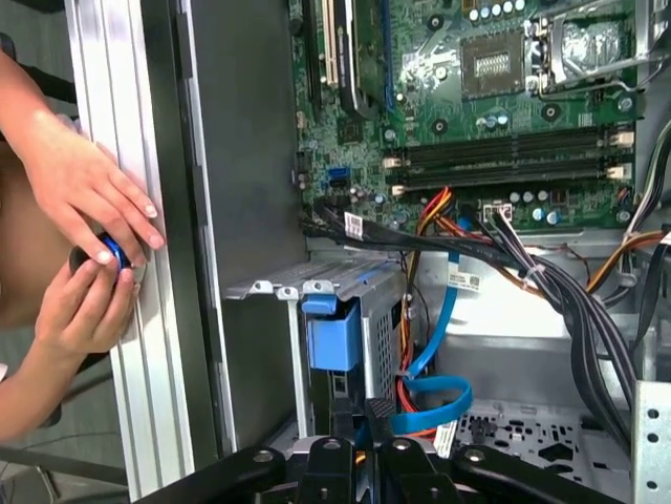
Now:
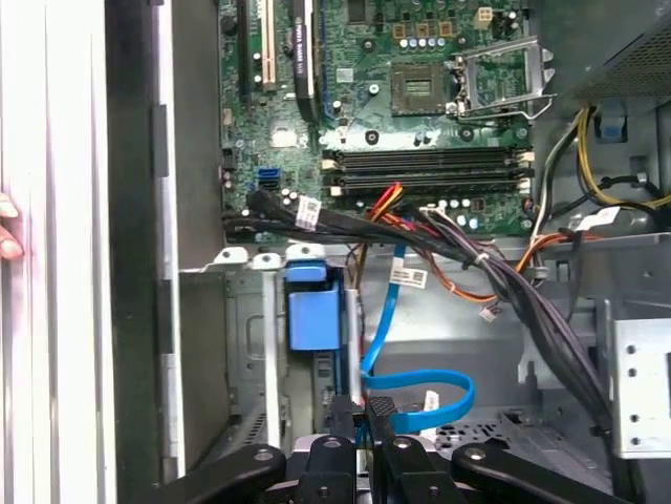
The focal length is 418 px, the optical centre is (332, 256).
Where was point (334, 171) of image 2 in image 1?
[398, 168]
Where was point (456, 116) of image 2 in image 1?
[537, 92]
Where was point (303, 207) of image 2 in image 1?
[348, 221]
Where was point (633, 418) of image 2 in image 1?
[650, 485]
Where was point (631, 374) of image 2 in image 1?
[651, 439]
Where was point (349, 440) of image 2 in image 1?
on the gripper
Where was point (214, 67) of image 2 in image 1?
[287, 72]
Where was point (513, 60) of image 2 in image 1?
[620, 9]
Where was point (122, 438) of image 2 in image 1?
[193, 419]
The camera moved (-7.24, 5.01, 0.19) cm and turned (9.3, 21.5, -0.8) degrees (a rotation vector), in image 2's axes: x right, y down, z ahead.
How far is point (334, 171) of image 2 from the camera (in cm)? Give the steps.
Same point in image 1: (398, 168)
Lens distortion: small
With the camera's turn undone = (398, 168) rotated by (-9.3, -21.5, 0.8) degrees = (240, 237)
Parallax in x = 240 - 334 = -94 px
Pixels from centre = 240 - 332 = -92 px
Depth = (focal length · move right - pixels from centre · move ahead) / parallax = (418 · (-7.24) - (-92) · 0.19) / (-94) = (-3026.32 - (-17.48)) / (-94) = -3008.84 / (-94) = 32.0 cm
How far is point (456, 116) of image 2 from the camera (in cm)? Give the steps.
Same point in image 1: (537, 92)
Lens distortion: small
With the camera's turn undone = (537, 92) rotated by (-9.3, -21.5, 0.8) degrees = (362, 180)
Parallax in x = 362 - 456 = -94 px
Pixels from centre = 362 - 332 = 30 px
Depth = (focal length · move right - pixels from centre · move ahead) / parallax = (418 · (-7.24) - 30 · 0.19) / (-94) = (-3026.32 - 5.7) / (-94) = -3032.02 / (-94) = 32.3 cm
